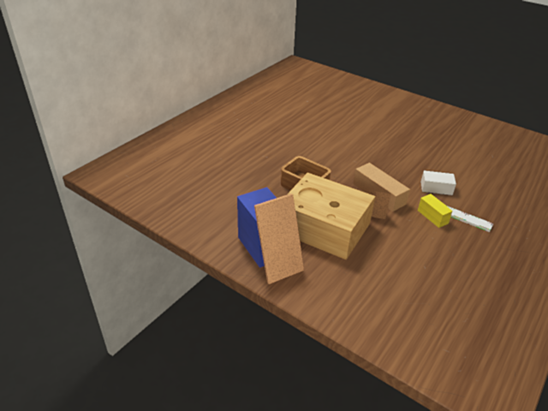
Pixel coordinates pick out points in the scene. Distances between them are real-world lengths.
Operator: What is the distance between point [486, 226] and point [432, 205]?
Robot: around 11.9 cm
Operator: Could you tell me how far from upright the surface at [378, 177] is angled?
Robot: around 89°
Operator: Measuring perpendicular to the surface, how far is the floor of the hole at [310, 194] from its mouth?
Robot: around 0.7 cm
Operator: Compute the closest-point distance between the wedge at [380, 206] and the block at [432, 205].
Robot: around 7.1 cm
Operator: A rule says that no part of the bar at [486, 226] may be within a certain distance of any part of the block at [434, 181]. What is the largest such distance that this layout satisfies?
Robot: around 4.6 cm
